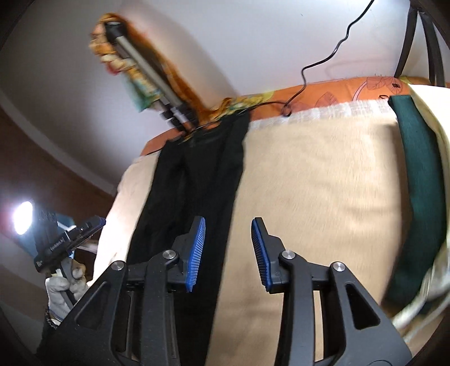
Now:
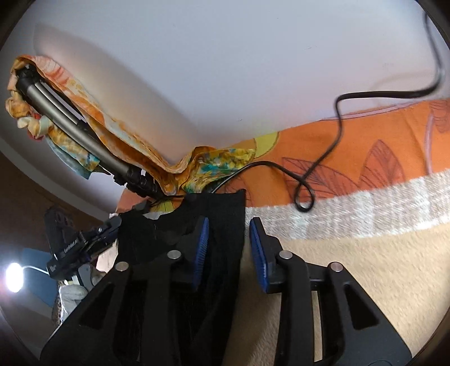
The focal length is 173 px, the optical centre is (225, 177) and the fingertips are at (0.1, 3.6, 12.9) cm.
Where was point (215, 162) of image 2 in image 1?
[238, 105]
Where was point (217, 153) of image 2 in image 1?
[240, 99]
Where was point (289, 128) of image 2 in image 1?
[281, 89]
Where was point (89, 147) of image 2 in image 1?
[158, 84]
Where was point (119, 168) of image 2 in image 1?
[174, 102]
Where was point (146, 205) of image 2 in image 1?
[181, 136]
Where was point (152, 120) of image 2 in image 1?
[204, 76]
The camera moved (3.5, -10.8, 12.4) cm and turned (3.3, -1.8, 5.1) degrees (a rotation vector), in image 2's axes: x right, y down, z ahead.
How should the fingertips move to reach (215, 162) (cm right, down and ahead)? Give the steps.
Match in image 1: (238, 105)
Lens distortion: too large to triangulate
Depth by eye ≈ 20.1 cm
Right of the camera = (x - centre x) · depth / focal length = (215 - 225) · 20.1 / 173 = -1.2 cm
Down from the camera = (y - centre y) · depth / focal length = (162 - 177) · 20.1 / 173 = -1.7 cm
Offset = (right, down, depth) - fingertips = (-1.2, -1.7, 20.1) - (0.1, 3.6, 12.9) = (-1.3, -5.3, 7.2) cm
Would the fingertips close on that exact spot? no
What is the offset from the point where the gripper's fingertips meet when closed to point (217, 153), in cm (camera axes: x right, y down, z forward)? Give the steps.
Match in image 1: (240, 99)
Lens distortion: too large to triangulate
Depth by eye ≈ 19.8 cm
Right of the camera = (x - centre x) · depth / focal length = (217 - 225) · 19.8 / 173 = -0.9 cm
Down from the camera = (y - centre y) · depth / focal length = (153 - 177) · 19.8 / 173 = -2.7 cm
Offset = (right, down, depth) - fingertips = (-0.9, -2.7, 19.8) - (0.1, 3.6, 12.9) = (-1.0, -6.3, 6.9) cm
Would the fingertips close on that exact spot? no
